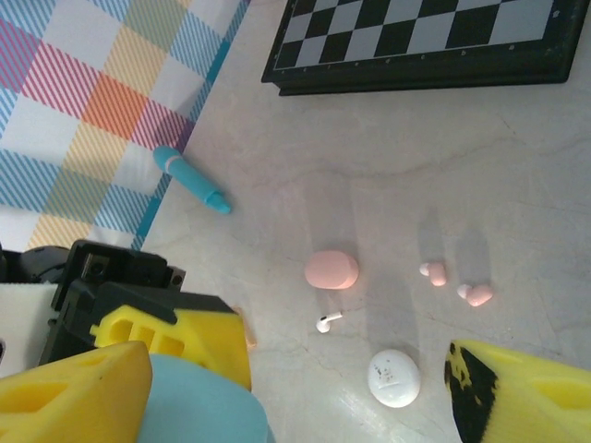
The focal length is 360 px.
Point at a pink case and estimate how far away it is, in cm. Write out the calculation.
Location: (331, 269)
Edge pixels: (305, 269), (358, 269)
Size in the image = 358 - 305 = 53 px
Actual size: about 6.0 cm
Distance from the camera = focal length * actual size / size in the image = 360 * 6.0 / 53 = 40.8 cm
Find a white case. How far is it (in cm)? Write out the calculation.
Location: (395, 377)
Edge pixels: (394, 349), (394, 407)
Size in the image = 407 - 349 = 58 px
Actual size: about 5.0 cm
Distance from the camera = focal length * actual size / size in the image = 360 * 5.0 / 58 = 31.0 cm
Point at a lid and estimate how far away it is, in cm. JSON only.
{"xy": [199, 407], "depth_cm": 9.6}
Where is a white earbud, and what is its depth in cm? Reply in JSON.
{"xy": [328, 321], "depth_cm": 39.8}
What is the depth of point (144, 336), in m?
0.138
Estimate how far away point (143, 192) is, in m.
0.728
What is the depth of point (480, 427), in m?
0.077
